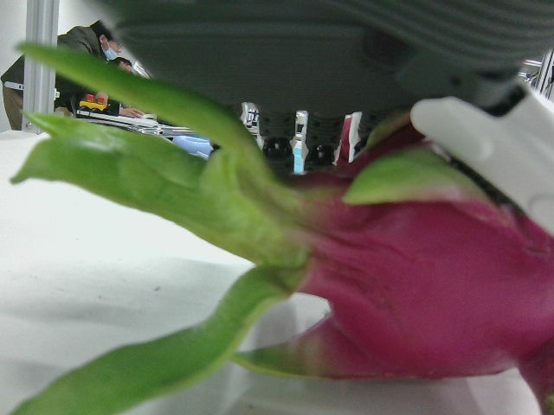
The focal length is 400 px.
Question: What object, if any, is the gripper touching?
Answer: A dragon fruit

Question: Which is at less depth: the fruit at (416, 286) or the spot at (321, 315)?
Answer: The fruit at (416, 286) is closest.

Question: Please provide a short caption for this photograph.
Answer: Gripper at a dragon fruit on a white surface

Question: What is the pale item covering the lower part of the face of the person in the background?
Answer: A face mask

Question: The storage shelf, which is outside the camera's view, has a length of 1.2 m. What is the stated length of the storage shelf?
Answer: 1.2 m

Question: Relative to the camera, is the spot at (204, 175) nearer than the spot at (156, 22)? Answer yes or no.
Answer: No.

